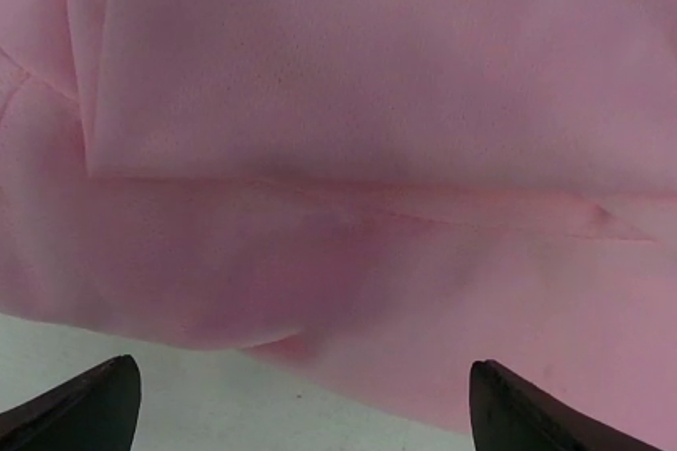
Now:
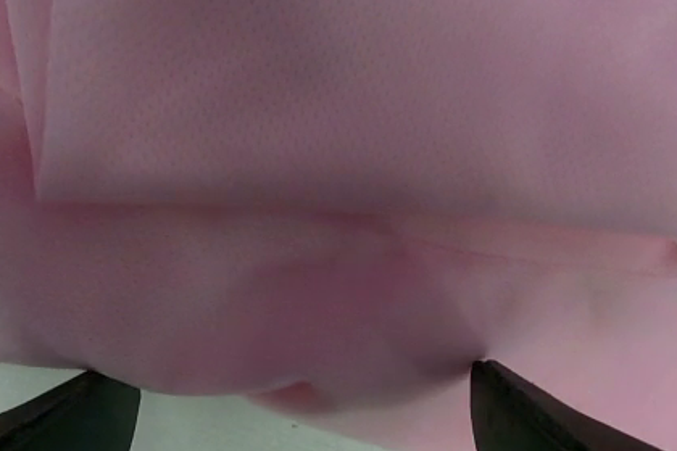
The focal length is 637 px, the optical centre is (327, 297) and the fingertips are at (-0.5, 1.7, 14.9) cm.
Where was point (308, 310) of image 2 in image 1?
[300, 274]
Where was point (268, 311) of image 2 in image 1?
[267, 273]
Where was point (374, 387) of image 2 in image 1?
[362, 345]
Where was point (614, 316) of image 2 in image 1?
[559, 277]
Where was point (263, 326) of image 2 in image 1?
[263, 286]
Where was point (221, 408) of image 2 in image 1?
[234, 377]
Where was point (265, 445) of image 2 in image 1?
[274, 414]
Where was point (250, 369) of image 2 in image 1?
[257, 326]
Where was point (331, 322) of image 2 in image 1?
[319, 284]
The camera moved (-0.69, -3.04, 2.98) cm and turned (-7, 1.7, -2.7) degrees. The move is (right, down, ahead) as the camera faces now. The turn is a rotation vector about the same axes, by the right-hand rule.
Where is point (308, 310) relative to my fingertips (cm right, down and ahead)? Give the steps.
Same point in image 1: (300, 274)
Lens distortion: small
Without the rotation = (300, 274) rotated by (7, -1.7, 2.7) degrees = (284, 194)
Disparity in y = 194 - 310 = -116 px
Pixels from centre = 194 - 297 = -103 px
Depth = (focal length × move down - pixels from centre × move ahead) / disparity = (637 × (-3.04) - (-103) × 2.98) / (-116) = (-1936.48 - (-306.94)) / (-116) = -1629.54 / (-116) = 14.0 cm
Right of the camera = (x - centre x) × depth / focal length = (308 - 327) × 14.0 / 637 = -0.4 cm
Down from the camera = (y - centre y) × depth / focal length = (310 - 297) × 14.0 / 637 = 0.3 cm
Offset = (right, down, depth) - fingertips = (-0.4, 0.3, 14.0) - (-0.5, 1.7, 14.9) = (0.1, -1.4, -0.9) cm
Between the fingers? maybe
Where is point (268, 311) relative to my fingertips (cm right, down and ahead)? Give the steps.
Same point in image 1: (267, 273)
Lens distortion: small
Without the rotation = (267, 273) rotated by (7, -1.7, 2.7) degrees = (250, 191)
Disparity in y = 191 - 311 = -120 px
Pixels from centre = 191 - 297 = -106 px
Depth = (focal length × move down - pixels from centre × move ahead) / disparity = (637 × (-3.04) - (-106) × 2.98) / (-120) = (-1936.48 - (-315.88)) / (-120) = -1620.6 / (-120) = 13.5 cm
Right of the camera = (x - centre x) × depth / focal length = (268 - 327) × 13.5 / 637 = -1.3 cm
Down from the camera = (y - centre y) × depth / focal length = (311 - 297) × 13.5 / 637 = 0.3 cm
Offset = (right, down, depth) - fingertips = (-1.3, 0.3, 13.5) - (-0.5, 1.7, 14.9) = (-0.8, -1.4, -1.4) cm
Between the fingers? no
